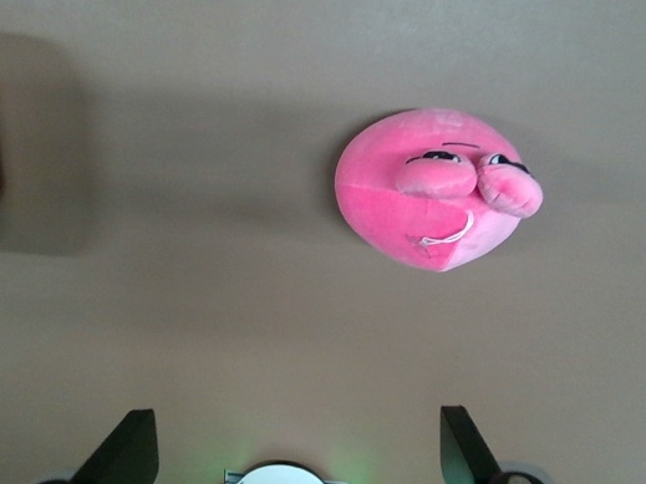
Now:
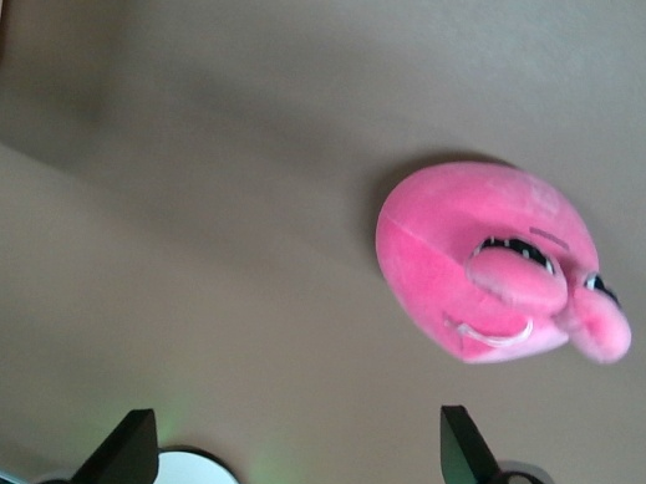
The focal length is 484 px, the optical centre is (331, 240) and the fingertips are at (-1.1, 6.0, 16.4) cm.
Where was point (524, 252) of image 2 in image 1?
[434, 156]
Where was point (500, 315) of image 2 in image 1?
[446, 217]
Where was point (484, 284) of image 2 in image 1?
[412, 190]
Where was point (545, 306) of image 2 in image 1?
[459, 186]
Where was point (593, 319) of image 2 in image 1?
[503, 183]
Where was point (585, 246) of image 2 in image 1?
[494, 142]
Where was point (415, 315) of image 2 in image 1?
[389, 251]
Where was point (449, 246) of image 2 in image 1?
[388, 181]
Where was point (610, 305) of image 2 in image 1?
[514, 169]
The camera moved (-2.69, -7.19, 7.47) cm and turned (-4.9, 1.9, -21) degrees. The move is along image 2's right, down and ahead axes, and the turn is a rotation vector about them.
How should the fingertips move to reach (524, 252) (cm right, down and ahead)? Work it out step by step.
In image 1: (434, 156)
Lens distortion: small
Corrected for the turn = (434, 156) rotated by (4.9, -1.9, 21) degrees = (450, 155)
Parallax in y = 155 - 252 = -97 px
Pixels from centre = 155 - 240 = -85 px
Depth = (focal length * move down - pixels from centre * move ahead) / parallax = (484 * (-7.19) - (-85) * 7.47) / (-97) = (-3479.96 - (-634.95)) / (-97) = -2845.01 / (-97) = 29.3 cm
Right of the camera = (x - centre x) * depth / focal length = (524 - 331) * 29.3 / 484 = 11.7 cm
Down from the camera = (y - centre y) * depth / focal length = (252 - 240) * 29.3 / 484 = 0.7 cm
Offset = (right, down, depth) - fingertips = (11.7, 0.7, 29.3) - (-1.1, 6.0, 16.4) = (12.8, -5.3, 12.9) cm
Would closing now pinch that exact spot? no
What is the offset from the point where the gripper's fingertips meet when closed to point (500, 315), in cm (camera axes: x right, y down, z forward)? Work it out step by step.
In image 1: (446, 217)
Lens distortion: small
Corrected for the turn = (446, 217) rotated by (4.9, -1.9, 21) degrees = (438, 216)
Parallax in y = 216 - 315 = -99 px
Pixels from centre = 216 - 240 = -24 px
Depth = (focal length * move down - pixels from centre * move ahead) / parallax = (484 * (-7.19) - (-24) * 7.47) / (-99) = (-3479.96 - (-179.28)) / (-99) = -3300.68 / (-99) = 33.3 cm
Right of the camera = (x - centre x) * depth / focal length = (500 - 331) * 33.3 / 484 = 11.6 cm
Down from the camera = (y - centre y) * depth / focal length = (315 - 240) * 33.3 / 484 = 5.2 cm
Offset = (right, down, depth) - fingertips = (11.6, 5.2, 33.3) - (-1.1, 6.0, 16.4) = (12.7, -0.8, 16.9) cm
Would closing now pinch that exact spot? no
